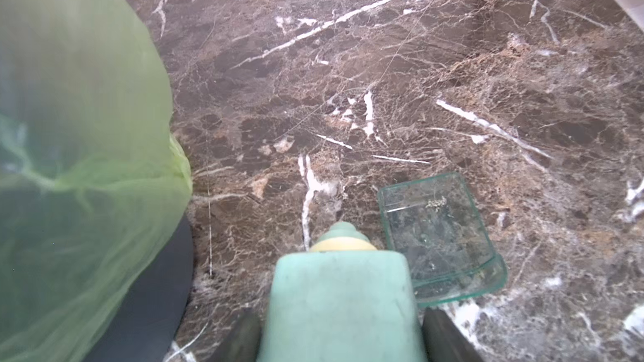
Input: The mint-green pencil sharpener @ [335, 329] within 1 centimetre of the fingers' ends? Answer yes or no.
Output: no
